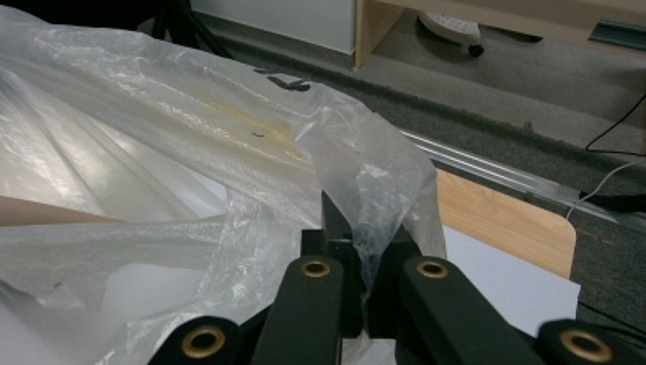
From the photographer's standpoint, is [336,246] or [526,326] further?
[526,326]

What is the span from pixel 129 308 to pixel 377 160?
37.9 cm

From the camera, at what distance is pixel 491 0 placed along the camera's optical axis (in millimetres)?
1182

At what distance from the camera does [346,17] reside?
1.468 m

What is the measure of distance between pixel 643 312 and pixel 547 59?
114.2 centimetres

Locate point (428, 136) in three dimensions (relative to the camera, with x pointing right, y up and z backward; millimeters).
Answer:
(403, 179, -1365)

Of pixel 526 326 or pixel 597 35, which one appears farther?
pixel 597 35

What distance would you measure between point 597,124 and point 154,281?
161.1 cm

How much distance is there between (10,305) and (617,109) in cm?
186.8

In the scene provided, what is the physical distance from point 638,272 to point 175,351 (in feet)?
4.442

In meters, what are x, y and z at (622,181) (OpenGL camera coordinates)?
(1.001, 0.003, -1.192)

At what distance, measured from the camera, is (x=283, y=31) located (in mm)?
1684

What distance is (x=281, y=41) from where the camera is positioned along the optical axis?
1726 millimetres

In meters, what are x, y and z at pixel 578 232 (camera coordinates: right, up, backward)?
(0.788, -0.154, -1.101)

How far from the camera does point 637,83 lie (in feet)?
4.914

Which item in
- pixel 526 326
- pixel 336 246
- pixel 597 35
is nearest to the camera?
pixel 336 246

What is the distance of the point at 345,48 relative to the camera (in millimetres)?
1591

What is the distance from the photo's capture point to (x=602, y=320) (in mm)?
947

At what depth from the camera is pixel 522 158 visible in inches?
50.22

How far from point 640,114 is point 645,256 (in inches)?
25.77

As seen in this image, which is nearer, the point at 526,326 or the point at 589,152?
the point at 526,326

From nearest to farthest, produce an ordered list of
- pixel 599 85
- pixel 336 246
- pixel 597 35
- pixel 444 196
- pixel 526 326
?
pixel 336 246
pixel 526 326
pixel 444 196
pixel 597 35
pixel 599 85

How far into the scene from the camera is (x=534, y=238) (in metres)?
0.434
